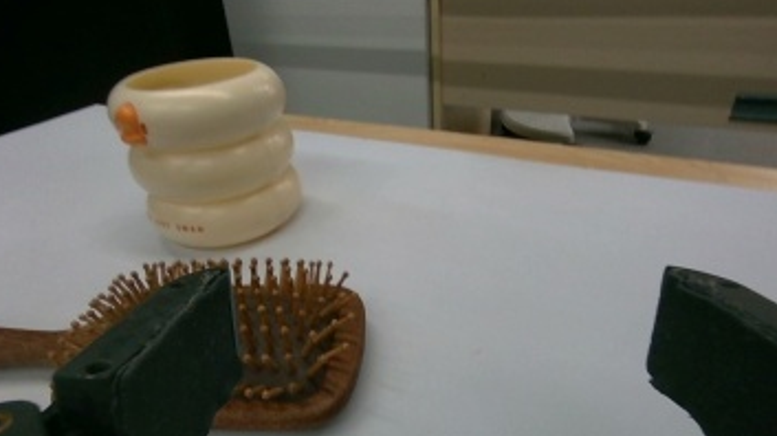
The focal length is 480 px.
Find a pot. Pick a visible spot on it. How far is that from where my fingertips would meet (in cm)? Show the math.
Where the fingertips would meet: at (437, 285), depth ~ 11.2 cm
Pot: at (210, 150), depth ~ 27.0 cm
Forward = object depth - fingertip depth = 27.0 - 11.2 = 15.8 cm
Right of the fingertips ~ -11.6 cm
Down from the fingertips ~ -6.7 cm
Straight-line distance = sqrt(forward**2 + right**2 + down**2) = sqrt(15.8**2 + (-11.6)**2 + (-6.7)**2) = 20.7 cm
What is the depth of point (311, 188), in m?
0.373
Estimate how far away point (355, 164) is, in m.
0.406
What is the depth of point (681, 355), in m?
0.088
